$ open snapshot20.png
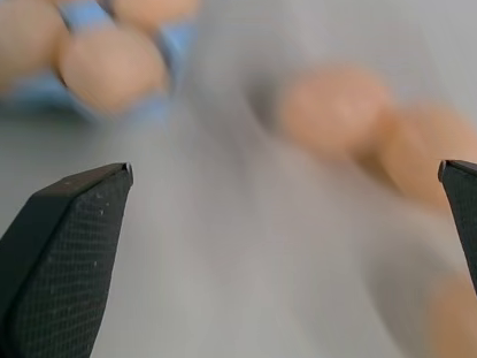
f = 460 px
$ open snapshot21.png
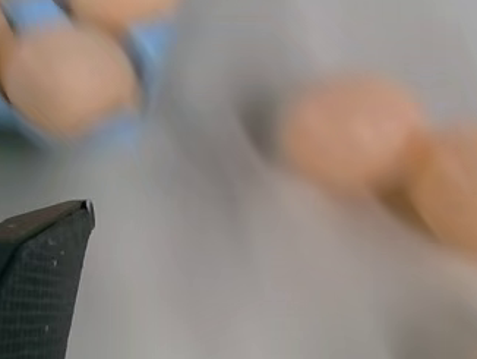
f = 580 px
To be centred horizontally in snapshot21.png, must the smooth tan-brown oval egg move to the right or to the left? right
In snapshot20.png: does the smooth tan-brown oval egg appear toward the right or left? left
